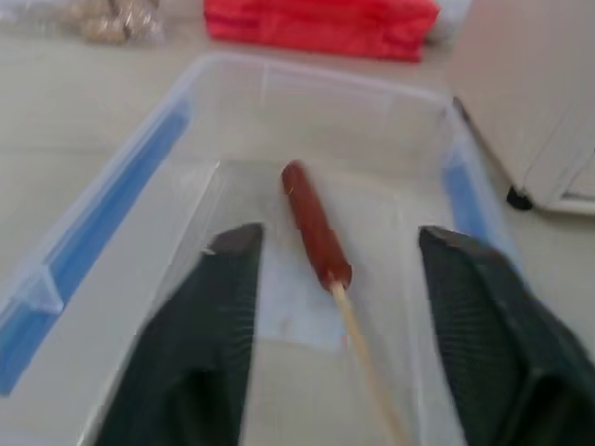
depth of the thin pale wooden skewer at column 367, row 370 = 16.6cm
depth of the spot at pixel column 385, row 64 = 44.7cm
depth of the spot at pixel column 290, row 41 = 43.5cm
depth of the spot at pixel column 540, row 320 = 6.2cm
depth of the spot at pixel column 364, row 34 = 43.5cm
